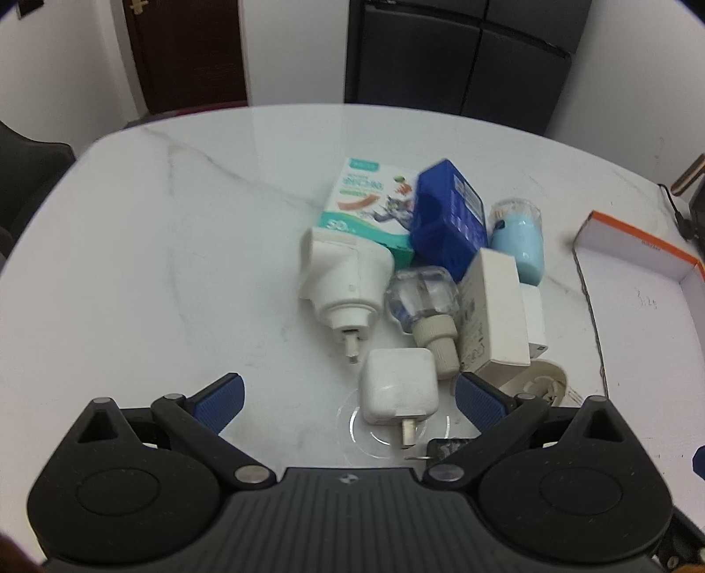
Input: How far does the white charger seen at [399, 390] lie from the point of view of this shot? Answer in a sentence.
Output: From the viewpoint of this photo, the white charger seen at [399, 390] is 0.176 metres away.
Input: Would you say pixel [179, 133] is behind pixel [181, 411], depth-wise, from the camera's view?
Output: yes
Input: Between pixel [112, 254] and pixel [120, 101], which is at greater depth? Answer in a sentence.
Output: Between pixel [112, 254] and pixel [120, 101], the greater distance from the camera belongs to pixel [120, 101].
